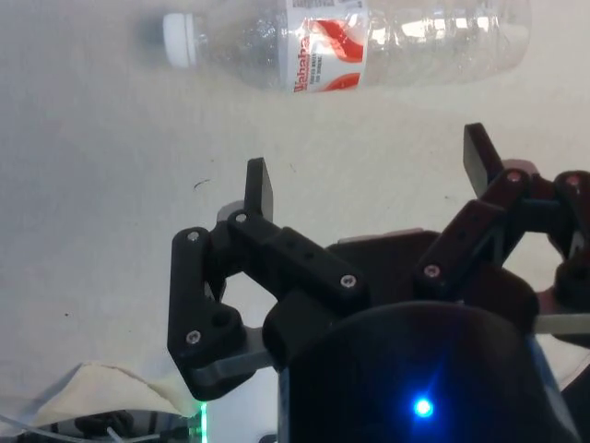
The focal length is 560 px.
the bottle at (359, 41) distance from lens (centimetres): 34
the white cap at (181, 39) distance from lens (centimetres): 34
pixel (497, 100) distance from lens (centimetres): 46
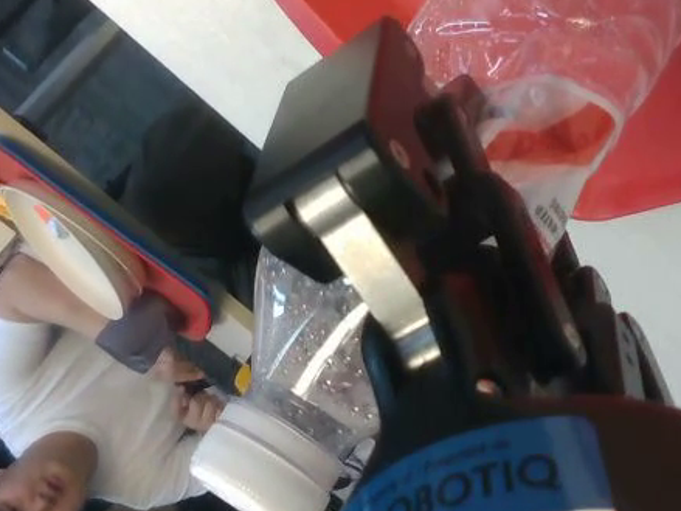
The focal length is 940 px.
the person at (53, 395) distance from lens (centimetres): 190
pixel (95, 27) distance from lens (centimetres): 154
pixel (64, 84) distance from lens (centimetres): 145
